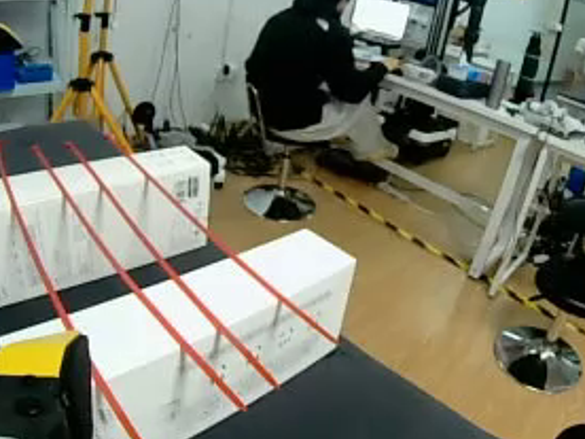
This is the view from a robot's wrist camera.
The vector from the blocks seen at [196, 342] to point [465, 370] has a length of 1.39 m.
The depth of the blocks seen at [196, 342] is 0.27 m.
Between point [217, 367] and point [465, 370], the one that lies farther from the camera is point [465, 370].
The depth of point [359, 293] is 1.75 m.
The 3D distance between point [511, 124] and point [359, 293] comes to 0.91 m.
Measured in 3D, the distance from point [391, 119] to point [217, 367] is 3.02 m.
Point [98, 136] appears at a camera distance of 0.77 m.
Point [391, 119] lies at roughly 3.10 m from the camera.
